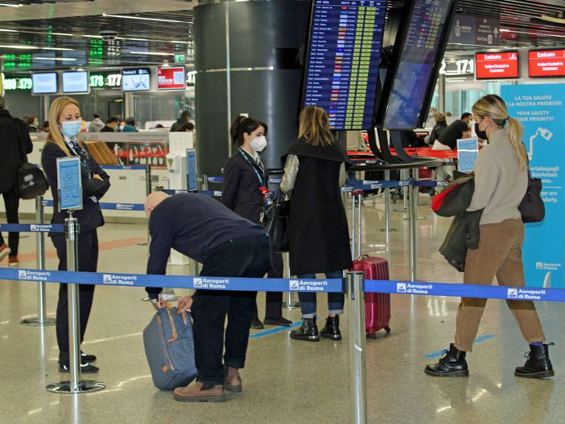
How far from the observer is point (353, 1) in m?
8.16

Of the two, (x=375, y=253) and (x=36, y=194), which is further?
(x=375, y=253)

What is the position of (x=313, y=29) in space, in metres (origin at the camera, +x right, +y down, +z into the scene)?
(0.27, -1.62, 8.08)

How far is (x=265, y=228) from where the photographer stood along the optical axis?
20.9 feet

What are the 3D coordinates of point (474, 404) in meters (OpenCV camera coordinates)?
(1.06, 1.06, 4.98)

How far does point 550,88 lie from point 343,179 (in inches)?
88.3

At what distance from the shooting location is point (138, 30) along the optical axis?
18.7m

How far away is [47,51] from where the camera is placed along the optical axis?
2335 cm

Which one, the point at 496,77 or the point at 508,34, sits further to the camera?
the point at 496,77

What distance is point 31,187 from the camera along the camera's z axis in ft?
21.1

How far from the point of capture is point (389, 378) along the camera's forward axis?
18.1 ft

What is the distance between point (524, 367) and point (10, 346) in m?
3.58

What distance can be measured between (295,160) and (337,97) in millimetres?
2394

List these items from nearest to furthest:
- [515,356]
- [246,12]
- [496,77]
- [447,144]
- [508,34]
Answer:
[515,356], [246,12], [447,144], [508,34], [496,77]

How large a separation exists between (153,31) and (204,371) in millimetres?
14757

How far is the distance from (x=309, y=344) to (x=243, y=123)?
5.51ft

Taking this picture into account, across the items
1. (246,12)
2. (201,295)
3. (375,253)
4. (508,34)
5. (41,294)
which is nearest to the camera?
(201,295)

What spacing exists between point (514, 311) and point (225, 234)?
1892 millimetres

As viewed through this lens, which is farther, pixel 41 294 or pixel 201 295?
pixel 41 294

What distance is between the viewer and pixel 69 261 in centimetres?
543

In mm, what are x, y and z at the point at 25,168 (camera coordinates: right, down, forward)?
(-1857, -313, 6556)

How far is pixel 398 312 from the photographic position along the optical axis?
24.7 feet

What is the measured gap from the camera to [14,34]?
1874cm
